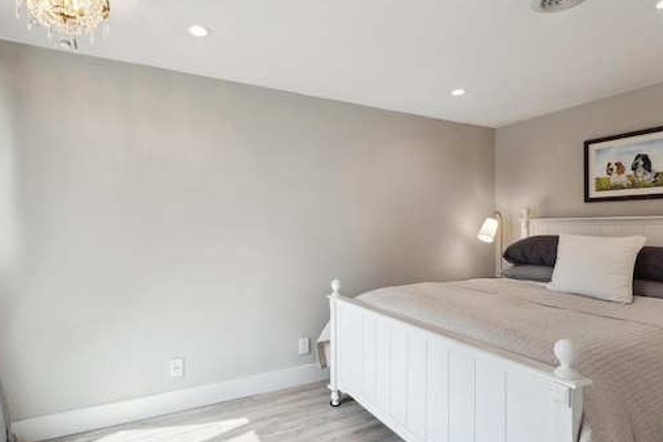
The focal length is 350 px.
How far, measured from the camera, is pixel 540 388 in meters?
1.18

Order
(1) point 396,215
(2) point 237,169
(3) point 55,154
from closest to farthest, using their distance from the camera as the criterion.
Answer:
(3) point 55,154 → (2) point 237,169 → (1) point 396,215

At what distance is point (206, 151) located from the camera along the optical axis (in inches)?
97.1

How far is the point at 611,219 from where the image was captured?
290cm

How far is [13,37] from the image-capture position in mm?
1955

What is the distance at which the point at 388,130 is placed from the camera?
3.23 metres

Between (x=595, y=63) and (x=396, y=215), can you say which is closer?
(x=595, y=63)

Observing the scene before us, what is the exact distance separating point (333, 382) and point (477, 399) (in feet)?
4.09

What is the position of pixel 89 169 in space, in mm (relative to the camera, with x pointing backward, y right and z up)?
(-2144, -1493, 314)

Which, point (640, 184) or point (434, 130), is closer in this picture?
point (640, 184)

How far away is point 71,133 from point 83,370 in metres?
1.44

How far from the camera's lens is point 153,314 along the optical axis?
89.6 inches

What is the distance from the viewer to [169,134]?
93.0 inches

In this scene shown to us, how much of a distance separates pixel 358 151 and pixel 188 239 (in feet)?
5.11

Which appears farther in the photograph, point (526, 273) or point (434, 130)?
point (434, 130)

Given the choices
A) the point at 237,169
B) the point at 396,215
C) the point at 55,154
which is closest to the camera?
the point at 55,154

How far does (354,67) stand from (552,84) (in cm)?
153

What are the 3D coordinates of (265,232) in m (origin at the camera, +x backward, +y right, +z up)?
(-2.65, -0.50, -0.09)

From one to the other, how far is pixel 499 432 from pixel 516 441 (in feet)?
0.24

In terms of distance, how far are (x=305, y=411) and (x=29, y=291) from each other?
6.02 feet

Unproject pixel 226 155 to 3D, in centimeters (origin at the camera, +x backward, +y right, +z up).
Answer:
(-253, -76, 47)

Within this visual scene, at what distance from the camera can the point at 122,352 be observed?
218 cm

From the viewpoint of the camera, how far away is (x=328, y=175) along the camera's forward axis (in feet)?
9.54
